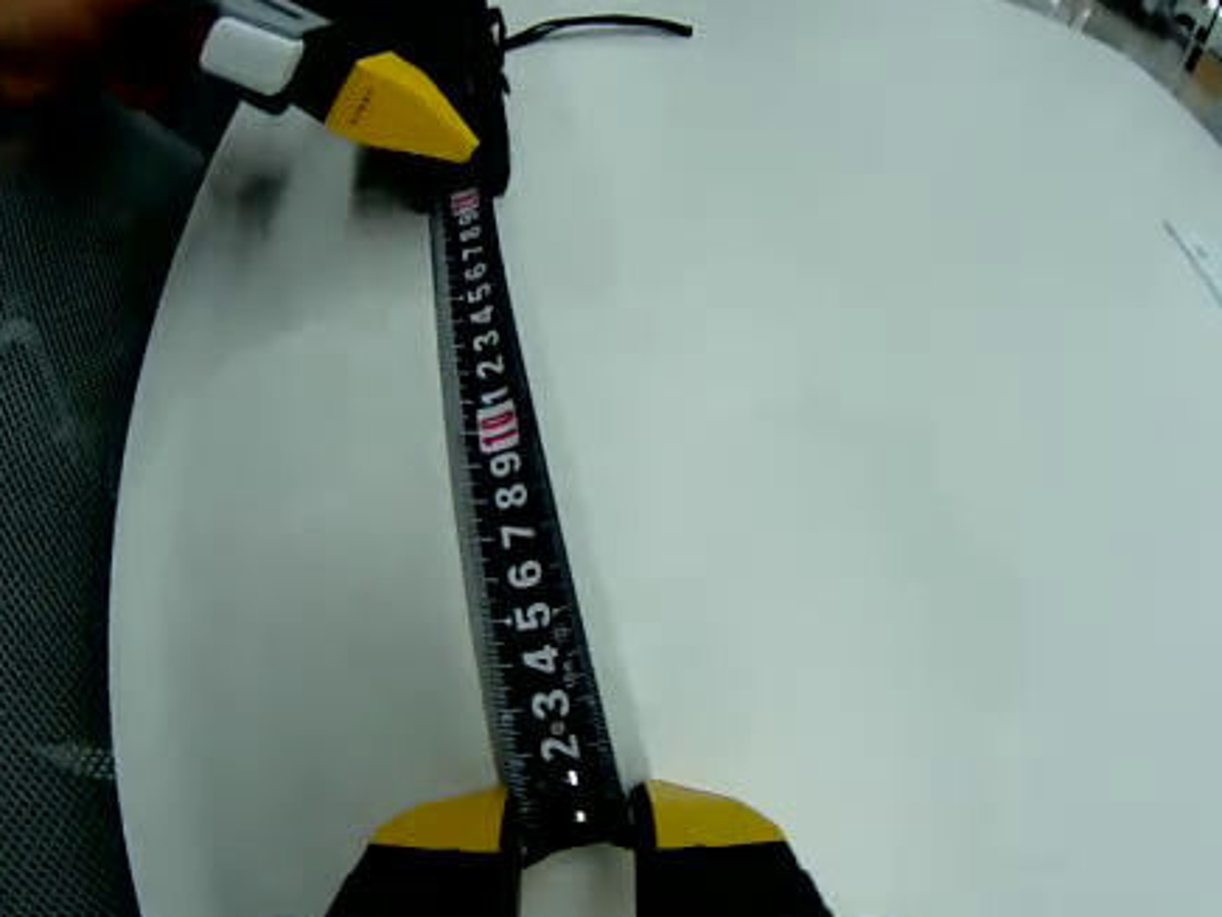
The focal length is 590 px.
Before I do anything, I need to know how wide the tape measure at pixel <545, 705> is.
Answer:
Roughly 2.4 cm.
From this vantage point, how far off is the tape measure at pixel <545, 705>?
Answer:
I'd say 12.0 cm.
